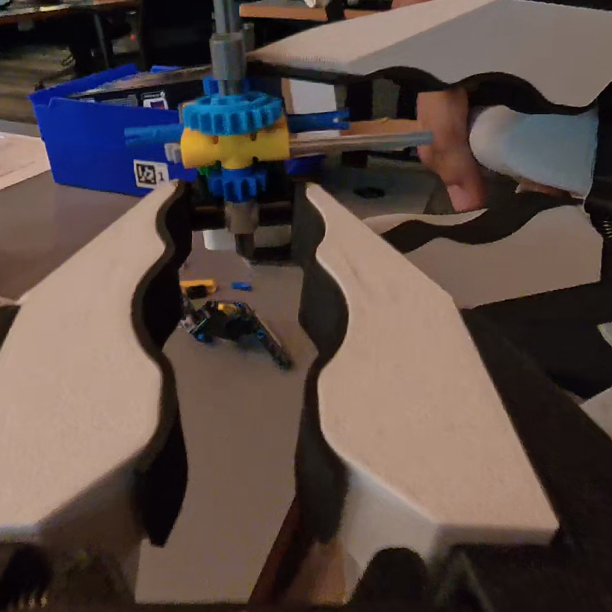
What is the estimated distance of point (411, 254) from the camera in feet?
0.53

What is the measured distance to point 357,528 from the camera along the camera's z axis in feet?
0.25

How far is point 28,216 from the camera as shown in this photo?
571 millimetres

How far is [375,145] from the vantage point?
0.15 m

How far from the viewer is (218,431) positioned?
34.3cm

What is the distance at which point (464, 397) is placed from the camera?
83 millimetres

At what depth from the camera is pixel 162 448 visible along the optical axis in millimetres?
73
